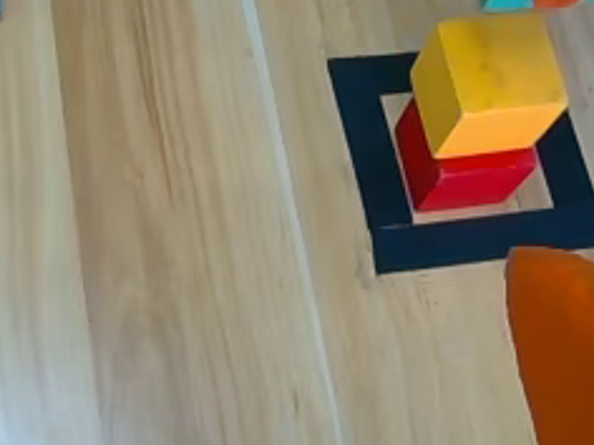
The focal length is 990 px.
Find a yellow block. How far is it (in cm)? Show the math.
Location: (487, 81)
Opposite edges: (417, 96), (558, 72)
Apparent size = sqrt((558 - 417)**2 + (96 - 72)**2) = 143 px
Actual size ~ 5.2 cm
Depth = focal length * actual size / apparent size = 990 * 5.2 / 143 = 36.0 cm
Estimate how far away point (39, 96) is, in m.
0.43
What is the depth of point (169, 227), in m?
0.41
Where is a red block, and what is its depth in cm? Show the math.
Location: (476, 182)
Opposite edges: (398, 147), (512, 195)
Apparent size = sqrt((512 - 398)**2 + (195 - 147)**2) = 124 px
Actual size ~ 5.0 cm
Depth = focal length * actual size / apparent size = 990 * 5.0 / 124 = 39.9 cm
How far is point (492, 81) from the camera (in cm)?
35.0
